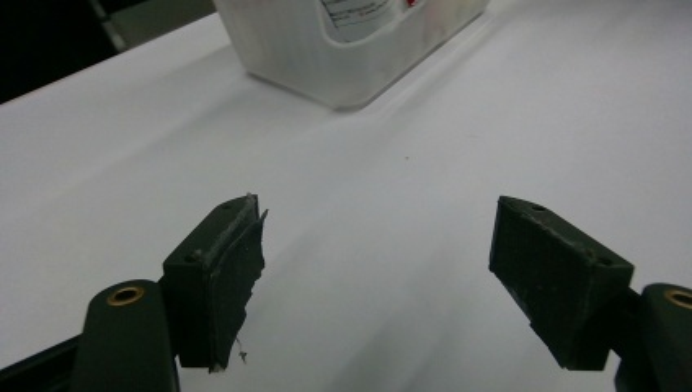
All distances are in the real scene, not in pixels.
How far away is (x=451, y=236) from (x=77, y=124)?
0.292 meters

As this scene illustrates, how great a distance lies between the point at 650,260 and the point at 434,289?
0.095 meters

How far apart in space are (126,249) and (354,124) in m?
0.153

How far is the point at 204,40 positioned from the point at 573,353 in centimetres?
39.0

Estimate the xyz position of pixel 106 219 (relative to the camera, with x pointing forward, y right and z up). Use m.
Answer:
(0.203, -0.138, -0.013)

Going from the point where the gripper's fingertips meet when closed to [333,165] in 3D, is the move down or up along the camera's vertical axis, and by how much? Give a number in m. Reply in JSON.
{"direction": "up", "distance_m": 0.026}

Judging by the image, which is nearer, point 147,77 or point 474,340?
point 474,340

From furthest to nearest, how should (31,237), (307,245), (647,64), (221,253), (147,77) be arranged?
(147,77) → (647,64) → (31,237) → (307,245) → (221,253)

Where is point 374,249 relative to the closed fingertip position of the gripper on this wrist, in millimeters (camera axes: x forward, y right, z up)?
(59, 4, -18)

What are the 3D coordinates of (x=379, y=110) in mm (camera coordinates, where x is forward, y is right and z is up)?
(247, 23, 60)

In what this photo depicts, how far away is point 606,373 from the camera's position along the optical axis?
0.362ft

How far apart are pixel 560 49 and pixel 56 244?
1.202 ft

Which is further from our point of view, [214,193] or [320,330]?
[214,193]

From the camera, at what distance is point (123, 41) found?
1.397 metres

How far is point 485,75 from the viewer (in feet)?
0.860

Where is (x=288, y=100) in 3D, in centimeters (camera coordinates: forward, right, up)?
(26.6, -4.4, 7.2)

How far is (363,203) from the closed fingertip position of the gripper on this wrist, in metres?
0.079

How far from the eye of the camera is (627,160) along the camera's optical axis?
193 millimetres

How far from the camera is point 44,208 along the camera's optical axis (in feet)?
0.705

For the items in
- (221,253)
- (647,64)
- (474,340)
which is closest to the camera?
(221,253)

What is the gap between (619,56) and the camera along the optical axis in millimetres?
261

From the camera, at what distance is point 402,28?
0.753ft

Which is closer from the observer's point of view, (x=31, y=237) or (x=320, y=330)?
(x=320, y=330)

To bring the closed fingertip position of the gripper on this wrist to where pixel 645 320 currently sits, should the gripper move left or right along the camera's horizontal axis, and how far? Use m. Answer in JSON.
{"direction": "right", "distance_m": 0.042}

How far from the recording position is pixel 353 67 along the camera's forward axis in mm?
218

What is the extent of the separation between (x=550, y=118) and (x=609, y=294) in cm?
18.8

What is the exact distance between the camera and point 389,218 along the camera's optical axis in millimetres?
184
